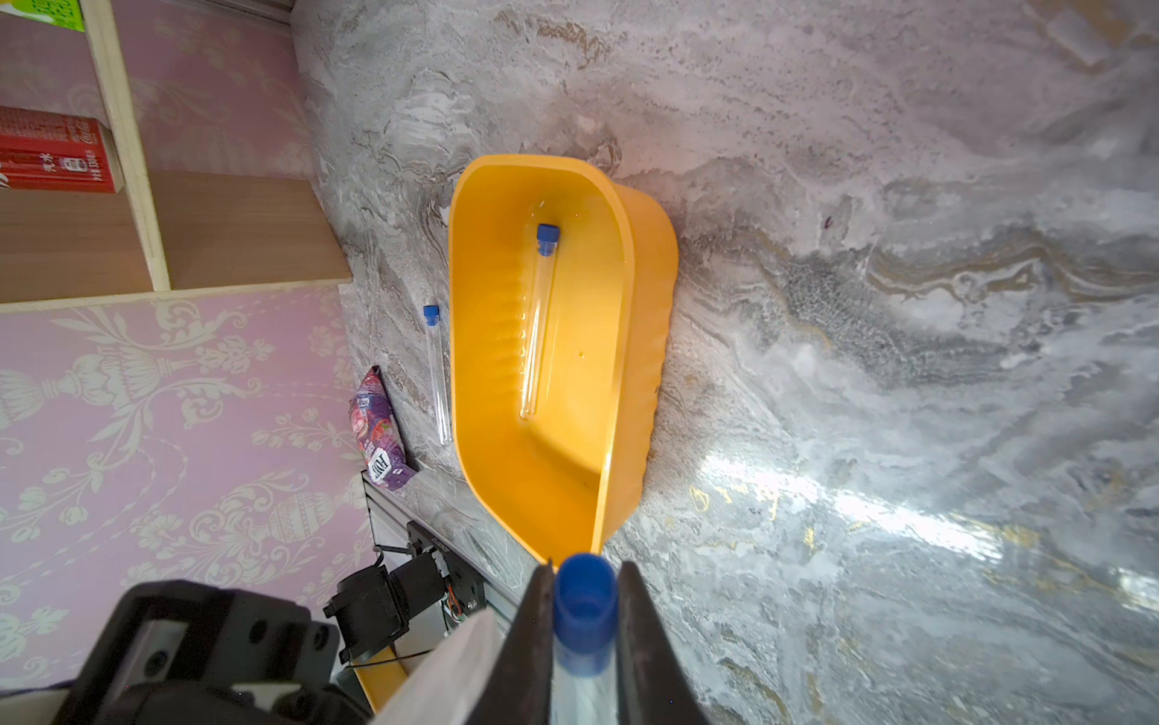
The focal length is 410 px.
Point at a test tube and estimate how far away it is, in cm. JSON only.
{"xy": [549, 232], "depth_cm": 29.4}
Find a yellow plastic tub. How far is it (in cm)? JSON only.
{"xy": [553, 469], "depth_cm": 34.9}
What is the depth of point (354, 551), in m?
0.81
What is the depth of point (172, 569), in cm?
61.3
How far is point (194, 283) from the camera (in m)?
0.49
